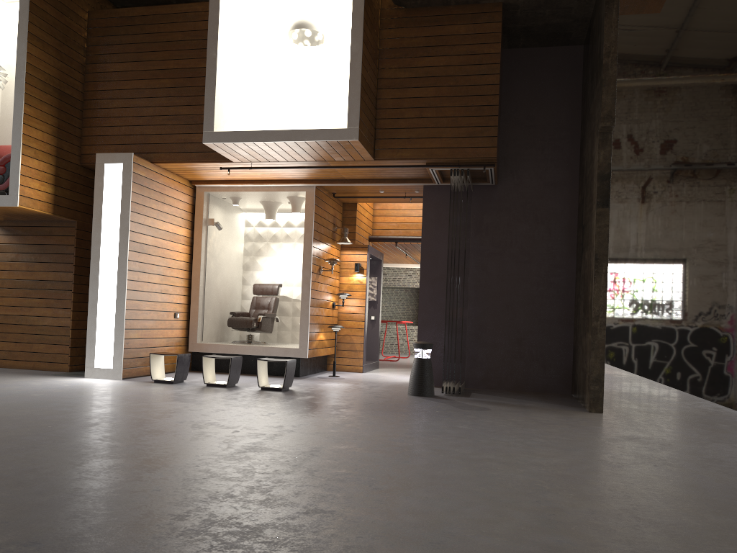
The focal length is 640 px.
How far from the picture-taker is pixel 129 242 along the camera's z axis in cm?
866

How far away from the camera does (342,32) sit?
941 cm

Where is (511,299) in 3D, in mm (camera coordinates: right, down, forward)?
(2105, -136, 9391)

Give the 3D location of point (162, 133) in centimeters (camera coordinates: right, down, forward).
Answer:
(-295, -250, 912)

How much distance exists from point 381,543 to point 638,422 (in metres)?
4.81

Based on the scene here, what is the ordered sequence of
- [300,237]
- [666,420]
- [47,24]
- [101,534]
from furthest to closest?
1. [300,237]
2. [47,24]
3. [666,420]
4. [101,534]

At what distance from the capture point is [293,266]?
462 inches

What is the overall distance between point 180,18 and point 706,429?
8.53 metres

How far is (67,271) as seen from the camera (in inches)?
370

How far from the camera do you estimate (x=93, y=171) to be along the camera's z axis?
9698mm

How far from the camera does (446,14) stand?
8.30 metres

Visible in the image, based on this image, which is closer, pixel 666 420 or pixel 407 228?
pixel 666 420

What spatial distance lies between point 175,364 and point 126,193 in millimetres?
2791

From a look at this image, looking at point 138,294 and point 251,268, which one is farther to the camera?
point 251,268

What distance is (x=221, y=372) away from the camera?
1036cm

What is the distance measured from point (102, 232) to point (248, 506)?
6713mm

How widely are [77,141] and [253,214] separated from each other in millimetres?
3427

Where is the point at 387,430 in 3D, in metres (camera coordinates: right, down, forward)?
(0.16, 1.04, 5.43)

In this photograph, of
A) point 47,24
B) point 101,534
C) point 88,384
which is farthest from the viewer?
point 47,24

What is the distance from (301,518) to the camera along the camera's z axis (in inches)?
116

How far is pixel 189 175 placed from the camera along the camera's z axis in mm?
9823

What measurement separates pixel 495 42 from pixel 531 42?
55.3 inches
